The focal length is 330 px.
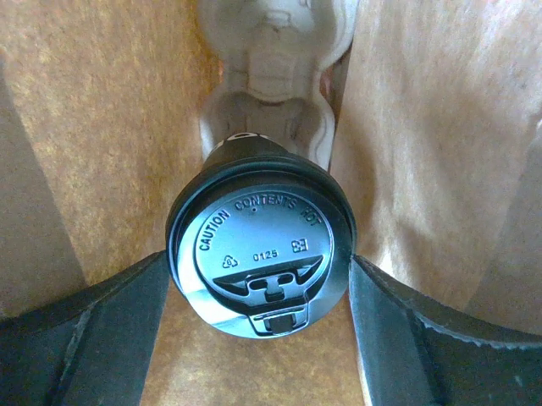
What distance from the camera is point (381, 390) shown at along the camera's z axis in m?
0.10

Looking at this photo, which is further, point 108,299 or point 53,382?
point 108,299

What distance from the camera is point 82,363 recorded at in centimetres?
7.8

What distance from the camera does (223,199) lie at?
12.3cm

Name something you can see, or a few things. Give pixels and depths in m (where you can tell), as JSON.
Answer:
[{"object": "pale cup carrier", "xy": [267, 75]}, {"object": "brown paper bag", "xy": [423, 127]}, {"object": "takeout coffee", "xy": [261, 254], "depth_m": 0.134}]

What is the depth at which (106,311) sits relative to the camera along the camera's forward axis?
88mm

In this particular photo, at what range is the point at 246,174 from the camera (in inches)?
5.11

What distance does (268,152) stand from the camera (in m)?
0.14

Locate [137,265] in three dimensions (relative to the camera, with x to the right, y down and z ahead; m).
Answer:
(-0.051, 0.022, 0.121)

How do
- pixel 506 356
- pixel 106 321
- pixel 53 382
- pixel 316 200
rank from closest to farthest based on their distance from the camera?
pixel 506 356 < pixel 53 382 < pixel 106 321 < pixel 316 200

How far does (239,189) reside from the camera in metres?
0.12

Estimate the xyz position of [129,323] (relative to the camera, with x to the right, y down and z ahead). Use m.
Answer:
(-0.046, 0.037, 0.103)

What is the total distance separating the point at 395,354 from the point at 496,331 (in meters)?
0.03

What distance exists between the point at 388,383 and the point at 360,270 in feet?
0.13

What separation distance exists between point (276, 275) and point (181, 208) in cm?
4.7

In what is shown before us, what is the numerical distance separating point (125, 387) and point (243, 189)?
0.245 feet

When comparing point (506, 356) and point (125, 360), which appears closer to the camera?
point (506, 356)

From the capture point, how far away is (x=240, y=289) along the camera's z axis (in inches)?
5.41
